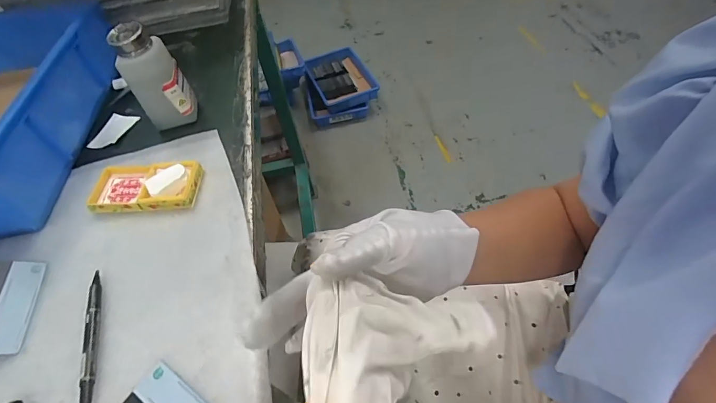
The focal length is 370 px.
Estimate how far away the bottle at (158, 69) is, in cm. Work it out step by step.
Opposite edges: (118, 24), (186, 124)
Actual size ≈ 14.7 cm
Size in the image = √((186 - 118)² + (124 - 24)²) = 121 px
Depth = focal length · actual size / size in the image = 370 · 14.7 / 121 = 45.0 cm
